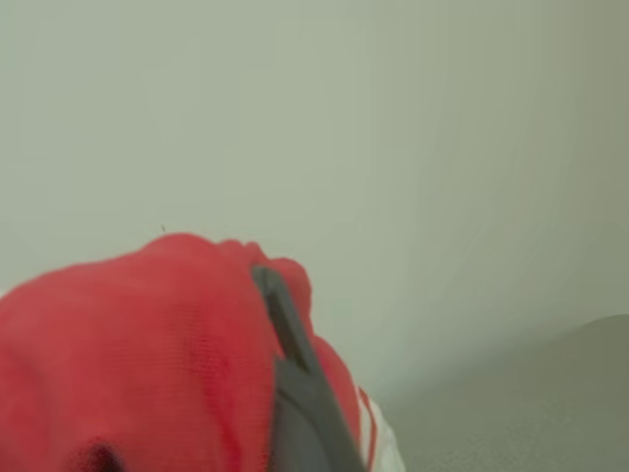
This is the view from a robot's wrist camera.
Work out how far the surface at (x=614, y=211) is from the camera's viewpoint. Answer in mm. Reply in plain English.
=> Seen from the camera, the surface at (x=614, y=211) lies at a depth of 847 millimetres.
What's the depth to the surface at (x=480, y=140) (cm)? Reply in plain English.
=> The distance between the lens and the surface at (x=480, y=140) is 69.0 centimetres.
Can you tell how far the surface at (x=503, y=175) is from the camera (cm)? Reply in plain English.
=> The depth of the surface at (x=503, y=175) is 72.1 centimetres.
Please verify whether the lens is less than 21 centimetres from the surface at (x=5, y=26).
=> no
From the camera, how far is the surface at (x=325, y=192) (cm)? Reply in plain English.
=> In camera coordinates, the surface at (x=325, y=192) has a depth of 61.0 centimetres.
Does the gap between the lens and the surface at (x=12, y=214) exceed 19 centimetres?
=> yes
